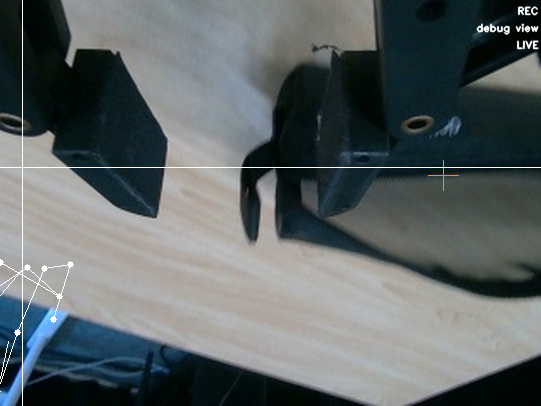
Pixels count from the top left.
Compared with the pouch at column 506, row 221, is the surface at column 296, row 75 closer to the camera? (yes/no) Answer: yes
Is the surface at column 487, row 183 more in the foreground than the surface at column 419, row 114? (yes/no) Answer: no
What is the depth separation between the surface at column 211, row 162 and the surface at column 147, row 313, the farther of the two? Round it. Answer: around 12cm
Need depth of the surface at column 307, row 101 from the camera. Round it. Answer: around 15cm
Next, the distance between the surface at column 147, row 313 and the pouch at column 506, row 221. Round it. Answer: around 30cm
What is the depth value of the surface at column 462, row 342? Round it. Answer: around 37cm
